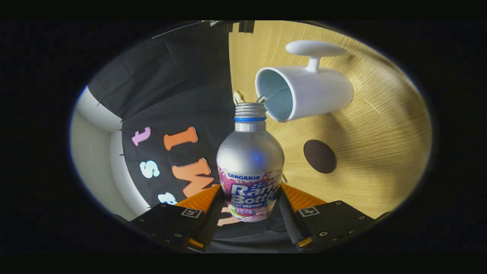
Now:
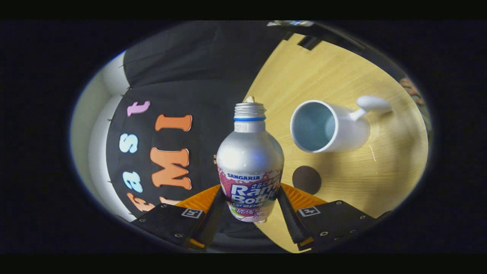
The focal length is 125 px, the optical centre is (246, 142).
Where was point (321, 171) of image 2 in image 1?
[328, 141]
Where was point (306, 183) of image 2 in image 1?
[319, 159]
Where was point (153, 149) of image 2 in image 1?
[174, 167]
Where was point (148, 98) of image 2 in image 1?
[145, 124]
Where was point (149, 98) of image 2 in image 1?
[147, 124]
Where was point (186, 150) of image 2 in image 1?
[203, 159]
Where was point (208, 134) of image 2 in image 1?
[216, 138]
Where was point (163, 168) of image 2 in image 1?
[189, 182]
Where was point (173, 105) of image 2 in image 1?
[173, 123]
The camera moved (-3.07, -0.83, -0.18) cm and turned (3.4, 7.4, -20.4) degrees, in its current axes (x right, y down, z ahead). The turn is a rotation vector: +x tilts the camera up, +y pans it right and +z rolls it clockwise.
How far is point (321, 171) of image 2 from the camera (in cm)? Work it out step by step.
Same point in image 1: (328, 141)
Lens distortion: too large to triangulate
Estimated depth: about 16.7 cm
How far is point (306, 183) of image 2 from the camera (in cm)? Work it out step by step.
Same point in image 1: (319, 159)
Lens distortion: too large to triangulate
Estimated depth: about 19.9 cm
